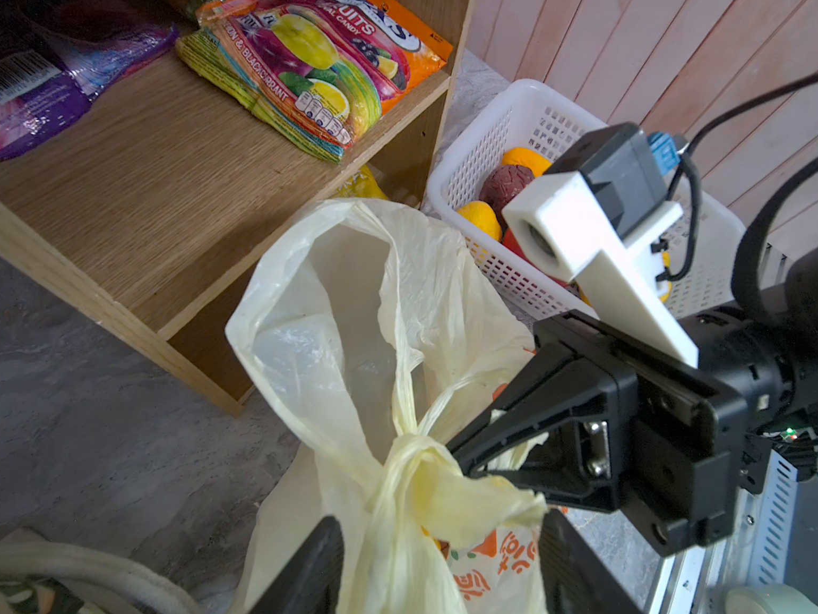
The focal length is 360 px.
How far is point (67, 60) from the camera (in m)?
0.217
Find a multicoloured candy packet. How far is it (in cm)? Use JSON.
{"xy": [318, 63], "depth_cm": 24.6}
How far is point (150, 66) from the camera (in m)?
0.252
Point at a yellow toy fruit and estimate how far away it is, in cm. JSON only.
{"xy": [481, 209], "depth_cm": 41.2}
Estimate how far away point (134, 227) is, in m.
0.207
